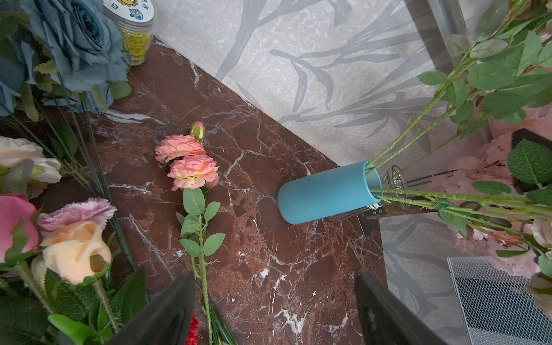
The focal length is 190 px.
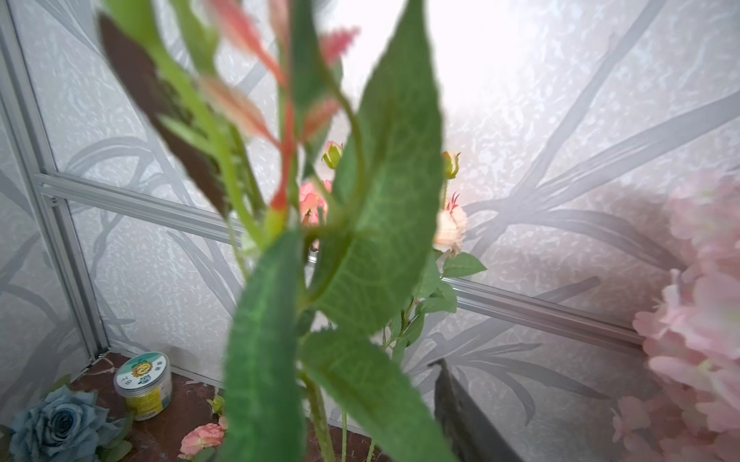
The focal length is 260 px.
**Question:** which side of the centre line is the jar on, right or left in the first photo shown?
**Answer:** left

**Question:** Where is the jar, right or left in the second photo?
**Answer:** left

